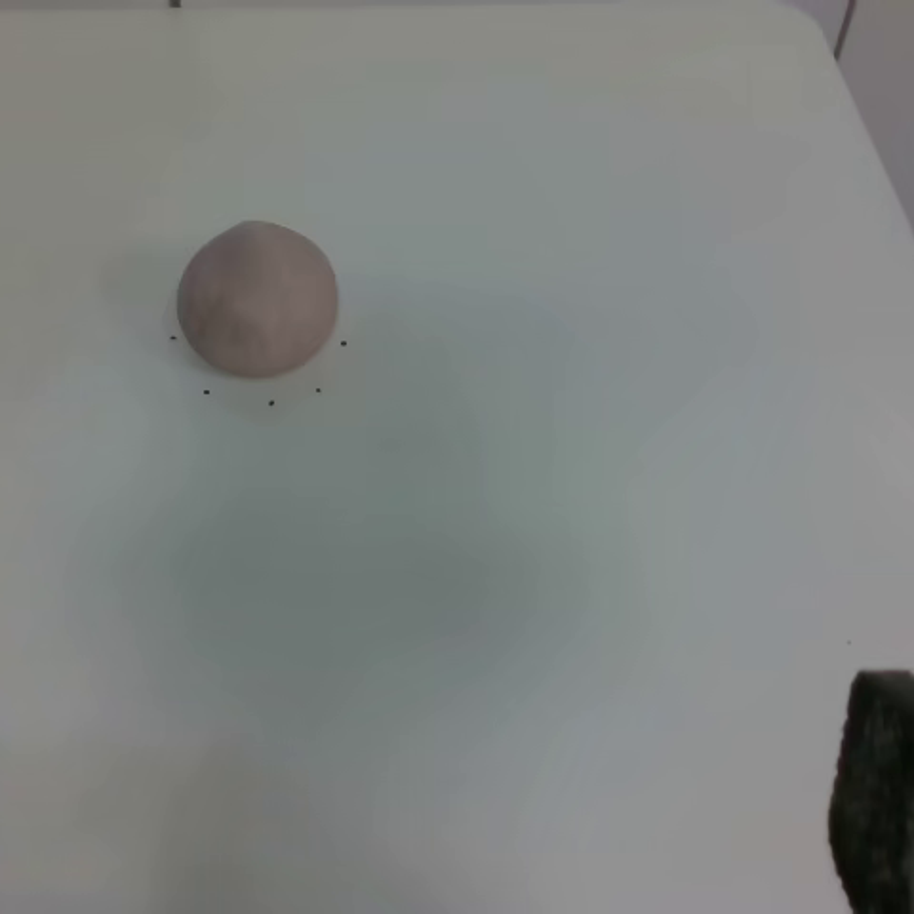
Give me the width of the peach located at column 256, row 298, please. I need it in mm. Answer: 68 mm
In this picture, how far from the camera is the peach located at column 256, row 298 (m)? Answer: 0.47 m
